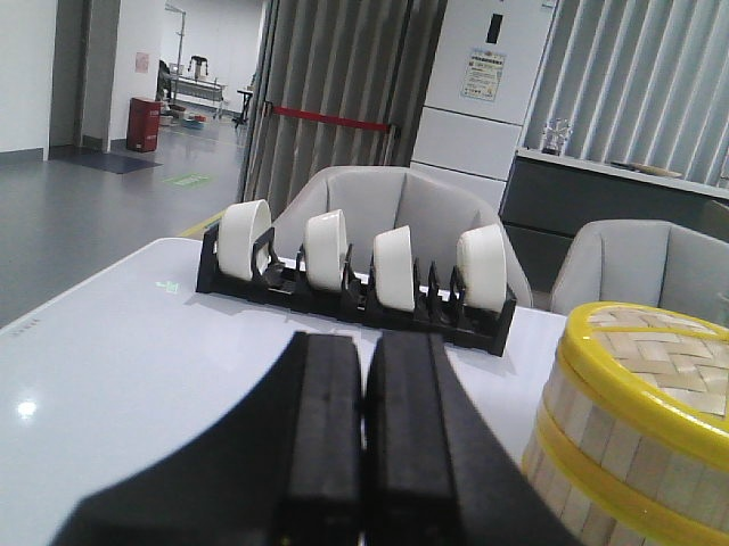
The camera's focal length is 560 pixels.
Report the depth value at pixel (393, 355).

About 10.2 cm.

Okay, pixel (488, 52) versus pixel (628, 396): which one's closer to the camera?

Pixel (628, 396).

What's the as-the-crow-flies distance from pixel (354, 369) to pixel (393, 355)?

About 0.8 cm.

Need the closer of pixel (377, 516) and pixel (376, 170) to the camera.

Pixel (377, 516).

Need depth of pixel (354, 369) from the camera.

About 9.9 cm.

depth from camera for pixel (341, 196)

About 105.5 cm.

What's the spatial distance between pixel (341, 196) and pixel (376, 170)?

About 10.0 cm.

